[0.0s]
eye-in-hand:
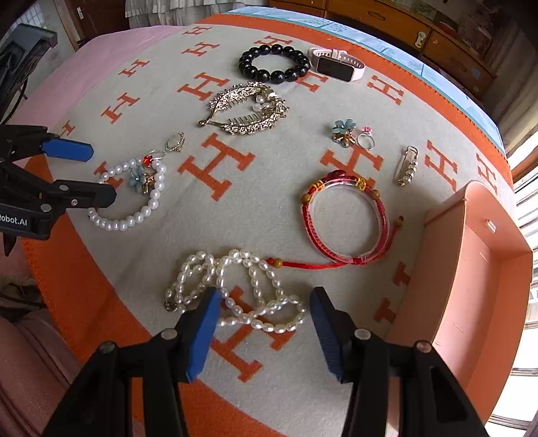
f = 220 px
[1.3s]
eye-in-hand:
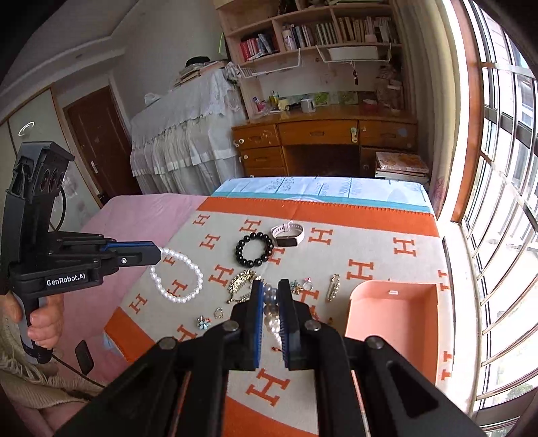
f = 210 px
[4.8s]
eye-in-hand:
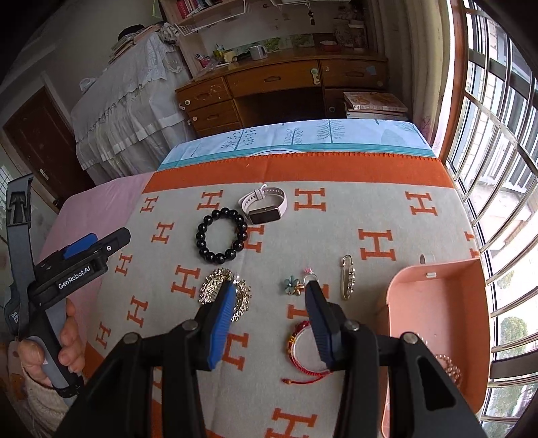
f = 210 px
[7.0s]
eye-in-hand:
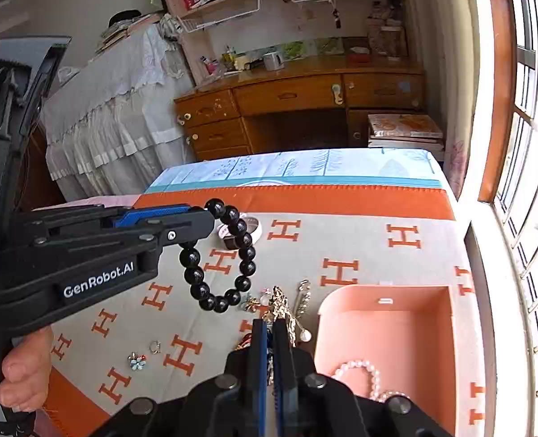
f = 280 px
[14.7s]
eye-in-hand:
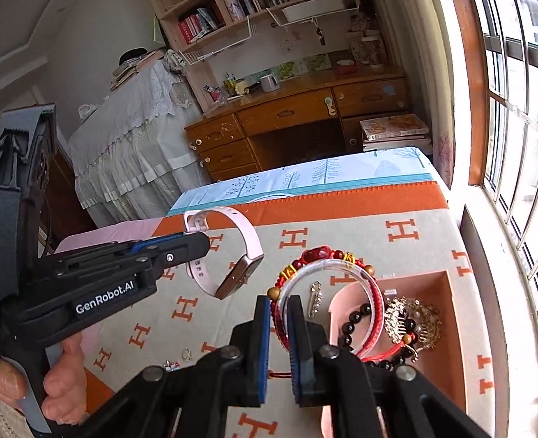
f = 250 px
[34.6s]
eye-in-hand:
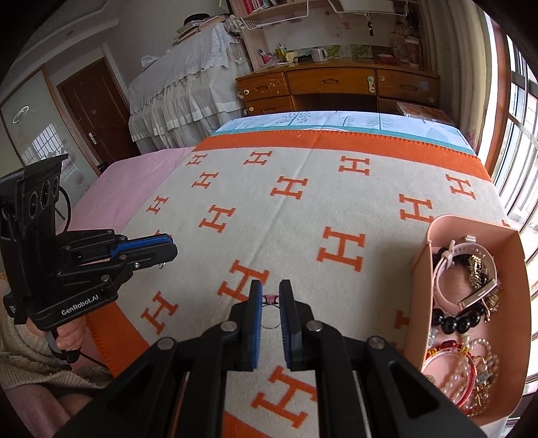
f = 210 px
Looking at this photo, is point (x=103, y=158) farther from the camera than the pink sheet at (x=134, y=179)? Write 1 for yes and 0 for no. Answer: 1
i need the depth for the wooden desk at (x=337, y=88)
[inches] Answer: approximately 33.4 inches
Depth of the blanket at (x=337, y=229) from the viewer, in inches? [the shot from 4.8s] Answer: approximately 10.2 inches
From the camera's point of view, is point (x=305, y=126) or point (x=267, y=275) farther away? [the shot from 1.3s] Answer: point (x=305, y=126)
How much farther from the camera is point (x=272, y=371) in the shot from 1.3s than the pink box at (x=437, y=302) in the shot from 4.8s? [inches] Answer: 2.8 inches
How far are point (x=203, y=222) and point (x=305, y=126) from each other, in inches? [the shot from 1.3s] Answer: approximately 34.8 inches
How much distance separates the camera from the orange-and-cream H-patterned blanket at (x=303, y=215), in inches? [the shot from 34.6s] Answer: approximately 9.5 inches
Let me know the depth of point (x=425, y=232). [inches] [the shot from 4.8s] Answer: approximately 8.7 inches
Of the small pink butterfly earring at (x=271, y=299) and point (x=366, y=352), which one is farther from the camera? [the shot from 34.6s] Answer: the small pink butterfly earring at (x=271, y=299)
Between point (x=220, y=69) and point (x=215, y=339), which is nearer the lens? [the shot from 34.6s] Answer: point (x=215, y=339)
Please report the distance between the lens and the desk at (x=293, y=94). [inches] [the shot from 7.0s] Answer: approximately 43.5 inches
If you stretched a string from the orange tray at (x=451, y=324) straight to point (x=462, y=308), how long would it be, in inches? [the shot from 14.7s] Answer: approximately 2.0 inches
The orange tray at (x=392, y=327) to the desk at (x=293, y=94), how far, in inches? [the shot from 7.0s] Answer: approximately 42.4 inches
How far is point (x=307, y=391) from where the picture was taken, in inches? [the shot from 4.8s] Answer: approximately 6.4 inches
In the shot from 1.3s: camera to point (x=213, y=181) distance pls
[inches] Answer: approximately 62.4 inches
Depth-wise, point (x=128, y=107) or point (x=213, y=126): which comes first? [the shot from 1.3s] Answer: point (x=213, y=126)
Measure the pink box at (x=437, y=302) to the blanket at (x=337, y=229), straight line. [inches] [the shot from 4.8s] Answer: approximately 6.5 inches
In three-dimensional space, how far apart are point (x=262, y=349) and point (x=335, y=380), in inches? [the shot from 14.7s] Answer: approximately 1.1 inches
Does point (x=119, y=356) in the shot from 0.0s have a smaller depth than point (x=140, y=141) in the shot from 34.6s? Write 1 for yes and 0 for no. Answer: 1
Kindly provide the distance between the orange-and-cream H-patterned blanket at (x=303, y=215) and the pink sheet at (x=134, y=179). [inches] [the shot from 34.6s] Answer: approximately 39.4 inches
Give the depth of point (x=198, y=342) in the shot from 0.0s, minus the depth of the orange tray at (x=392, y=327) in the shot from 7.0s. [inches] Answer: -7.0 inches
